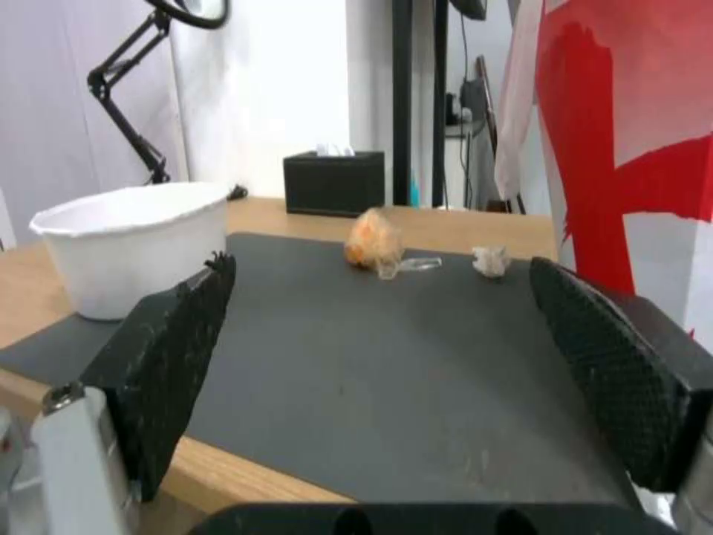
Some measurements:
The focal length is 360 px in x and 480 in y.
straight-line distance point (x=663, y=52) to the bowl at (x=131, y=238):
45.3cm
straight-line distance point (x=624, y=263) to point (x=373, y=88):
85.4cm
straight-line distance point (x=616, y=420) to point (x=318, y=469):
19.5cm
straight-line distance point (x=6, y=229) to point (x=501, y=252):
110.1cm
point (x=501, y=252) range from camera:
46.9cm
